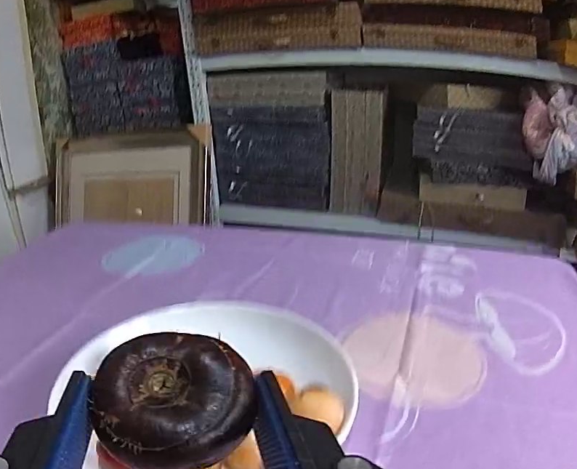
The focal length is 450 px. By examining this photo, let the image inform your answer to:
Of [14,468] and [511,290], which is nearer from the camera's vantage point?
[14,468]

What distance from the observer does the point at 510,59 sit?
1121 mm

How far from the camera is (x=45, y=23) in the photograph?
146.3 cm

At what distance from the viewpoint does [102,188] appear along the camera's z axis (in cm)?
152.2

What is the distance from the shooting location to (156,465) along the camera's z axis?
0.307ft

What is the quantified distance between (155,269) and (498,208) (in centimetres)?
106.6

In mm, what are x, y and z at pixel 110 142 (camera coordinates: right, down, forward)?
(-632, -346, 1509)

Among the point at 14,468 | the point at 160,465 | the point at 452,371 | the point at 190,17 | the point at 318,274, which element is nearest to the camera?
the point at 14,468

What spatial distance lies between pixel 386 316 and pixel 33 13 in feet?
5.58

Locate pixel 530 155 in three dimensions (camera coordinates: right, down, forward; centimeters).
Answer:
(74.3, -24.1, 119.4)

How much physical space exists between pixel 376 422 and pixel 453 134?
1102 millimetres

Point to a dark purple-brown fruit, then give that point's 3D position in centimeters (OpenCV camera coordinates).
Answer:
[175, 402], at (-2.6, 4.1, 10.1)

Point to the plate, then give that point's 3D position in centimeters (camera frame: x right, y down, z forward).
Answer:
(295,333), at (0.8, 9.5, 43.0)

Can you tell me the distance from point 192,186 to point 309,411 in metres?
1.22

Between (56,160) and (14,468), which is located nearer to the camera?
(14,468)

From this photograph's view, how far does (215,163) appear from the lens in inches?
60.21

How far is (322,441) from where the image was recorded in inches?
3.43

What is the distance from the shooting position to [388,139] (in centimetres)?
140.4

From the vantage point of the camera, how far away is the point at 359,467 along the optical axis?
0.251ft
